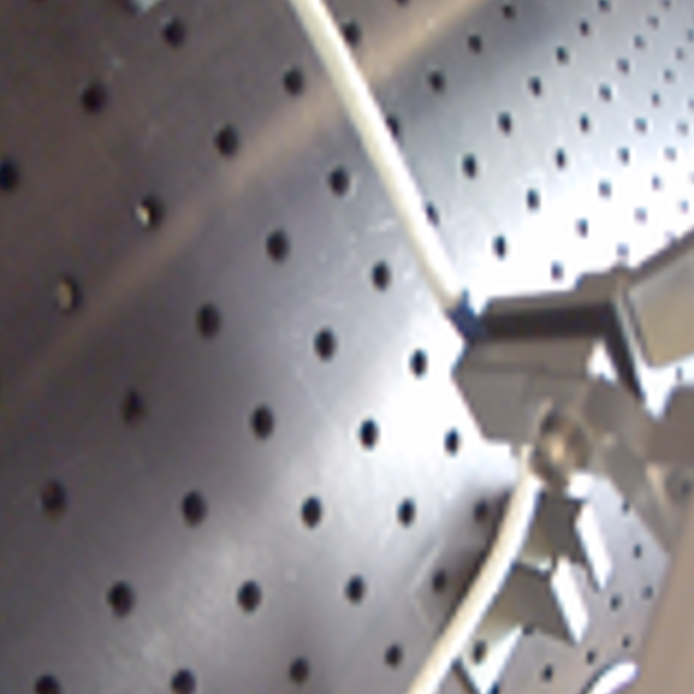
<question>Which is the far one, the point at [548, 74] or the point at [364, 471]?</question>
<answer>I think the point at [548, 74].</answer>
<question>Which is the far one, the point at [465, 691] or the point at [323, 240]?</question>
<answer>I think the point at [465, 691].</answer>
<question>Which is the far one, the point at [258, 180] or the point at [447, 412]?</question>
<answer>I think the point at [447, 412].</answer>
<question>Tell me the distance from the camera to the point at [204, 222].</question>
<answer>The camera is 147 mm from the point at [204, 222].</answer>
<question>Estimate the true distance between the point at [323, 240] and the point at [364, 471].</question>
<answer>Looks like 50 mm.</answer>
